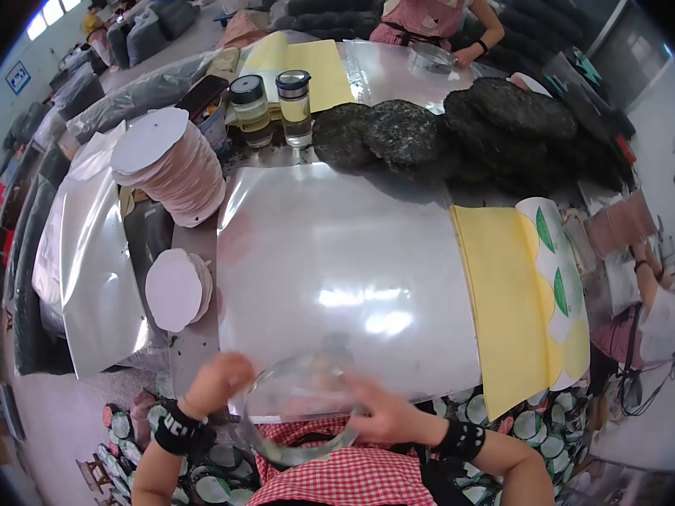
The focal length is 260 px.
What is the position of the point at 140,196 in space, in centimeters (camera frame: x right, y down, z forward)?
(-53.1, -16.2, 53.6)

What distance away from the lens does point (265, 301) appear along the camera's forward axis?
1.609ft

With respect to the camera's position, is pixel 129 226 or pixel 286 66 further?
pixel 286 66

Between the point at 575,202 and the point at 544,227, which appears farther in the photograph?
the point at 575,202

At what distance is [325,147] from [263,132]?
7.01 inches

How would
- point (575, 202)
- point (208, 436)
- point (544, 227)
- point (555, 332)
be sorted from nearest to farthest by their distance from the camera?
point (555, 332) < point (544, 227) < point (575, 202) < point (208, 436)

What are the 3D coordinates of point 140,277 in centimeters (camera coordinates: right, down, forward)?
(-46.3, 4.9, 47.7)

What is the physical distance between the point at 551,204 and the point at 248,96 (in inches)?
32.22

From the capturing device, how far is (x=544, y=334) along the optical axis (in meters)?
0.450

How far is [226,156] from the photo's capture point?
593 mm

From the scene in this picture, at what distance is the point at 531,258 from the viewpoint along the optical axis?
496 millimetres

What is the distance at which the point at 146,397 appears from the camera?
1.058 meters

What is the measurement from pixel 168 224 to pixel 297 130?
0.384m

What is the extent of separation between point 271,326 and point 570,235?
796 mm

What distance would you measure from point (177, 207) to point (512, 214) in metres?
0.782

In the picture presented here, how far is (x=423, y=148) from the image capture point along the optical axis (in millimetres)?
514

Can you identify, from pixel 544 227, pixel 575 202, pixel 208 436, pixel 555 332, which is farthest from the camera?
pixel 208 436

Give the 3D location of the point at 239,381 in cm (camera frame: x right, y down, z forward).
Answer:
(-16.6, 21.3, 37.3)

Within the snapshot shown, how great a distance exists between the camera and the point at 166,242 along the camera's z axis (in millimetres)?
518

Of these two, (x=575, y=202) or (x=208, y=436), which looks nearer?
(x=575, y=202)

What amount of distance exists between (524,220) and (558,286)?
0.609ft

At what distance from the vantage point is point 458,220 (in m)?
0.530

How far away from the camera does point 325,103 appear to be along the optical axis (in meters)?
0.769
